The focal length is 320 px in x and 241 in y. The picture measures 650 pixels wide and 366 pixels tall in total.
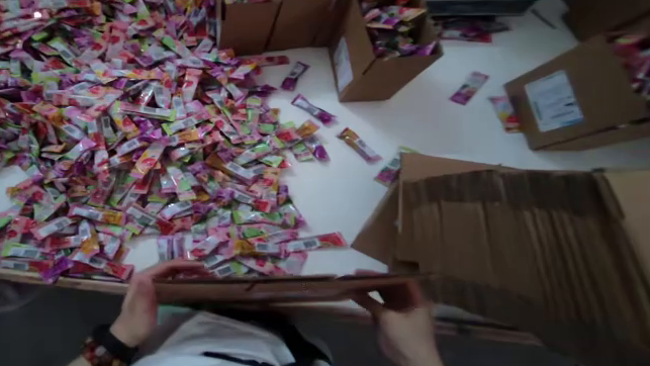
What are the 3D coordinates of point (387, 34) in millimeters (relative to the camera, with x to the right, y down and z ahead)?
(108, -362, 635)

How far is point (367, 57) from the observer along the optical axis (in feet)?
1.95

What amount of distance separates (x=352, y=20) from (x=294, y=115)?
0.25 metres

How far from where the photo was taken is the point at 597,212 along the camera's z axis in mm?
417

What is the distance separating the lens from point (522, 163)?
82.5 cm

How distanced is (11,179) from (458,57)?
1075 millimetres

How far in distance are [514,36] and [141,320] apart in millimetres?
1075

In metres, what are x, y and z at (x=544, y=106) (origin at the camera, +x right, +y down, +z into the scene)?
(0.386, -0.203, 0.799)

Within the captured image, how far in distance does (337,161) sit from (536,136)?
0.39 meters

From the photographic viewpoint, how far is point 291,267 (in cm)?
62.8

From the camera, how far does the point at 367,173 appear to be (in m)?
0.72

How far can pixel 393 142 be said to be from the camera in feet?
2.50

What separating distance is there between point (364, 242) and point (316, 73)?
1.569 feet

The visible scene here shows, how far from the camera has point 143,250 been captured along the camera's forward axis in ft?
1.82

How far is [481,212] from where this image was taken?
53.6 cm

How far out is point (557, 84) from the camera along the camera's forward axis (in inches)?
30.42

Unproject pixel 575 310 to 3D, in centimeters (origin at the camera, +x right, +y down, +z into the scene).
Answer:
(21.7, 15.6, 44.4)
